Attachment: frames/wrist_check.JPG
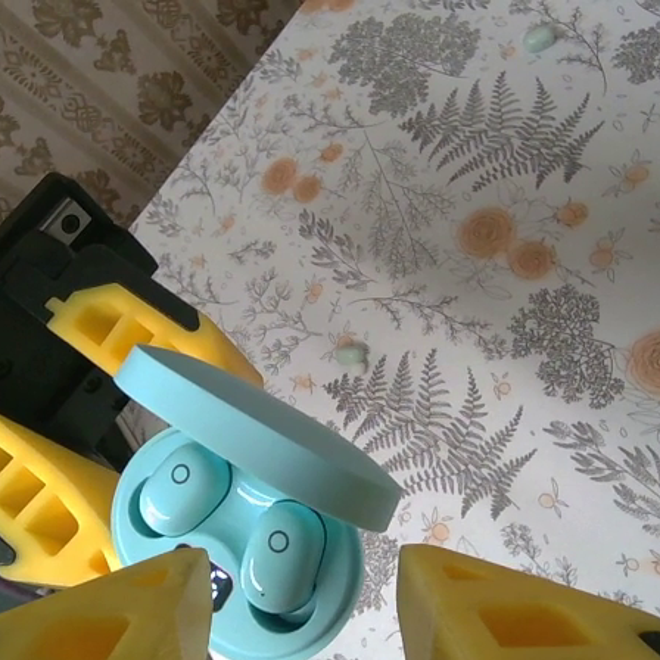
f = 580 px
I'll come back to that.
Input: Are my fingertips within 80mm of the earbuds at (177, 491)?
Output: Yes
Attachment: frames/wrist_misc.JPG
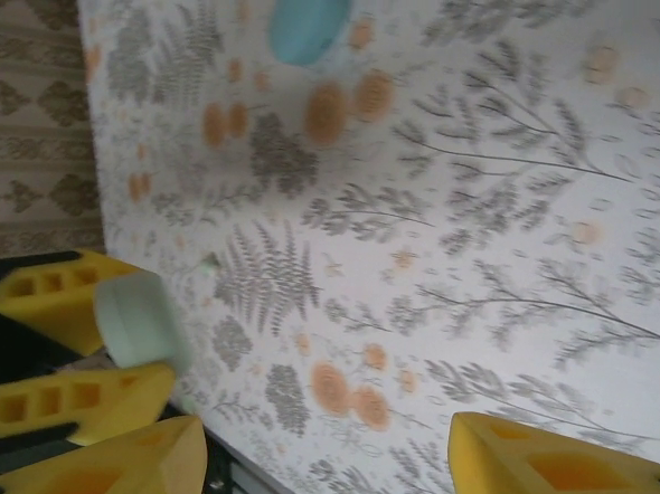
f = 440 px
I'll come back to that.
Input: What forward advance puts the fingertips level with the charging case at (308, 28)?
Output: 221mm
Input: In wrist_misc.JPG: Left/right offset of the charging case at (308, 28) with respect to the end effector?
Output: 8mm left
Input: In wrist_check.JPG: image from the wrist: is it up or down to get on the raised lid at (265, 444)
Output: Up
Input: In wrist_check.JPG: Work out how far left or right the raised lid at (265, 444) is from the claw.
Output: 6mm left
